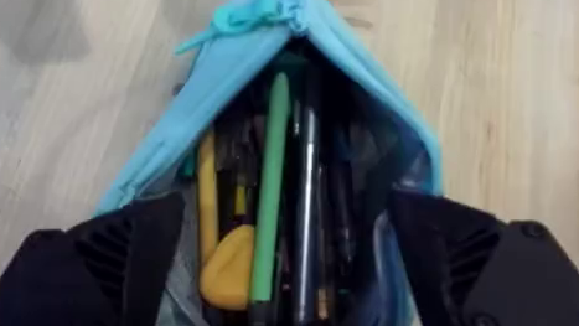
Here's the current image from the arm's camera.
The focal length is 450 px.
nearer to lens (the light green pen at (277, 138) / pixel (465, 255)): pixel (465, 255)
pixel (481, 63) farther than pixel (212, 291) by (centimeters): 12.1
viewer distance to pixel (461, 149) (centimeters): 31.2
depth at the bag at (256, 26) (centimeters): 21.2
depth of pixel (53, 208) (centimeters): 23.6
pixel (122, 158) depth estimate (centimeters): 25.1
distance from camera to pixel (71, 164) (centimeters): 24.3
